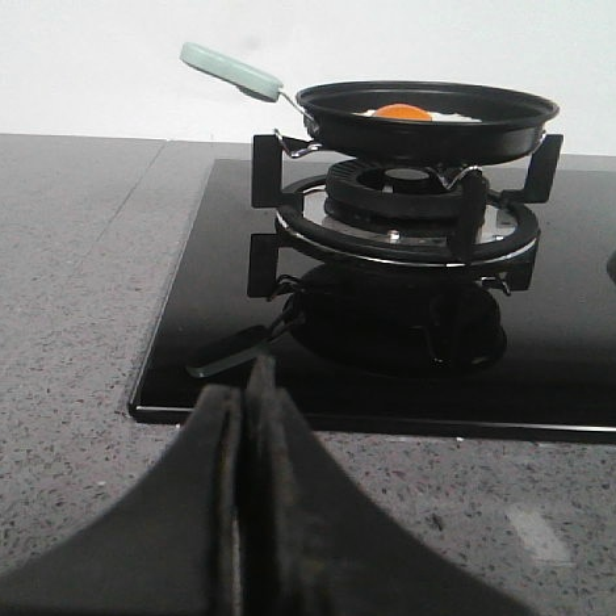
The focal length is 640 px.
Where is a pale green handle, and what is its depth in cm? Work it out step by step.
Pixel: (231, 68)
Edges: (182, 50), (281, 95)
Size in pixels = sqrt((281 - 182)**2 + (95 - 50)**2) = 109 px
True size ~ 6.4 cm
Depth = focal length * true size / size in pixels = 640 * 6.4 / 109 = 37.6 cm
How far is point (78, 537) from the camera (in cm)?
6.9
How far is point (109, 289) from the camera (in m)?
0.362
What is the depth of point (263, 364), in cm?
13.5
